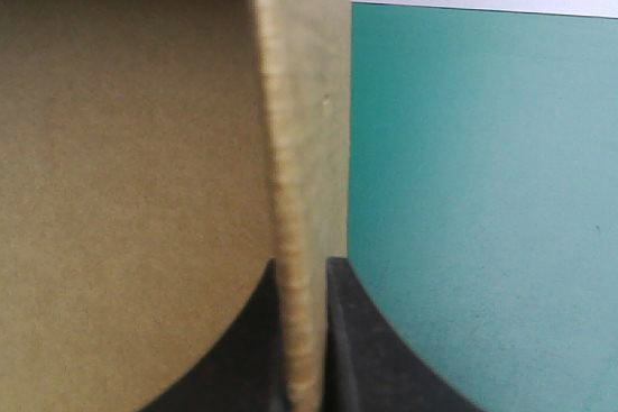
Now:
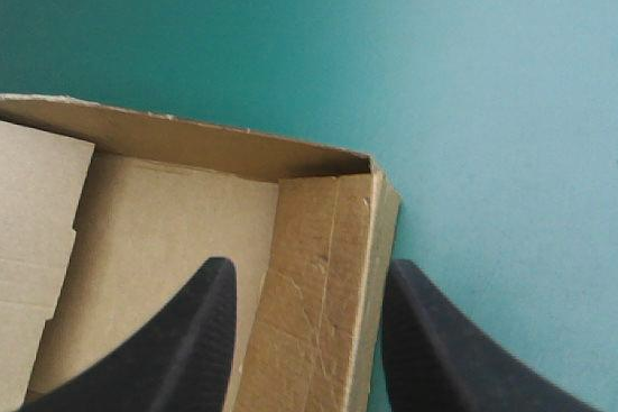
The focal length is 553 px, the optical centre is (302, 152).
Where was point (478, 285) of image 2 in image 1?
[477, 314]
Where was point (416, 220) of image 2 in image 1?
[434, 261]
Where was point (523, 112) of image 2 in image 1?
[522, 191]
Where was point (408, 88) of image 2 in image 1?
[438, 166]
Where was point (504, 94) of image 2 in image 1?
[508, 177]
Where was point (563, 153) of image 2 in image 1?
[550, 223]
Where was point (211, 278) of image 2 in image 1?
on the gripper
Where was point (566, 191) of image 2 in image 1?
[551, 250]
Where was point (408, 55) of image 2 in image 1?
[440, 144]
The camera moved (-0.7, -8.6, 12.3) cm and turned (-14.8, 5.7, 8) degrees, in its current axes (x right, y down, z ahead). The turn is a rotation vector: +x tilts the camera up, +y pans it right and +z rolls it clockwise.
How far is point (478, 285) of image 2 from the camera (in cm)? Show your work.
In image 1: (477, 314)
Lens distortion: small
Corrected for the turn = (477, 314) rotated by (14.8, -5.7, -8) degrees = (423, 145)
Shift in y = 145 - 285 = -140 px
Pixels from centre = 145 - 152 = -7 px
Depth = (focal length * move down - pixels from centre * move ahead) / shift = (553 * (-8.6) - (-7) * 12.3) / (-140) = (-4755.8 - (-86.1)) / (-140) = -4669.7 / (-140) = 33.4 cm
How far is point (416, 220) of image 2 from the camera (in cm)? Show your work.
In image 1: (434, 261)
Lens distortion: small
Corrected for the turn = (434, 261) rotated by (14.8, -5.7, -8) degrees = (379, 101)
Shift in y = 101 - 220 = -119 px
Pixels from centre = 101 - 152 = -51 px
Depth = (focal length * move down - pixels from centre * move ahead) / shift = (553 * (-8.6) - (-51) * 12.3) / (-119) = (-4755.8 - (-627.3)) / (-119) = -4128.5 / (-119) = 34.7 cm
